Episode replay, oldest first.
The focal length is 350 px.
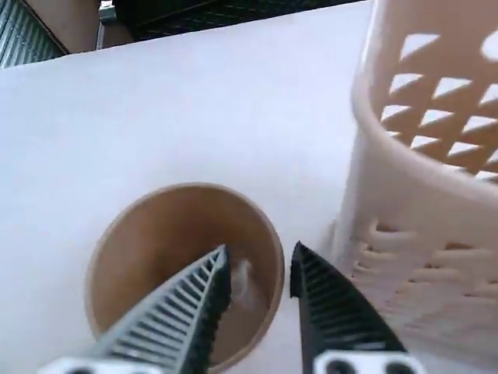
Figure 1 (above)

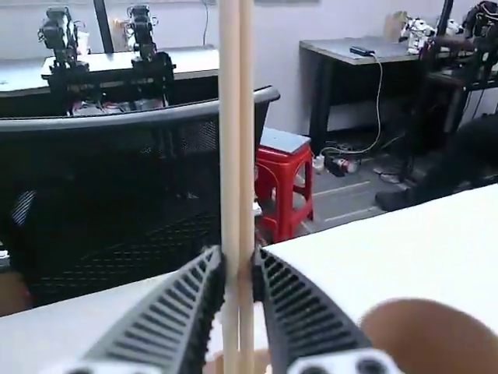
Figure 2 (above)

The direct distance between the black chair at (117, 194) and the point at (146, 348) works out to 53.1 cm.
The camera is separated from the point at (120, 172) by 53.4 cm.
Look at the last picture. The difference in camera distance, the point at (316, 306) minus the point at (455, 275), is -36.5 cm.
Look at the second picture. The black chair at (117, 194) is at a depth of 57.6 cm.
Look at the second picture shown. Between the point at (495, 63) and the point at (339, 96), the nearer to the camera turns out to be the point at (495, 63).
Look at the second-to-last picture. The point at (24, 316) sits 21.4 cm from the camera.
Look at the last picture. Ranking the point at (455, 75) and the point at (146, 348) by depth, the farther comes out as the point at (455, 75).
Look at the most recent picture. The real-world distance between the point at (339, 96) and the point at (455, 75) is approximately 73.5 cm.
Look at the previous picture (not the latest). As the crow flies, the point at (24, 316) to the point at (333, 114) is 24.3 cm.
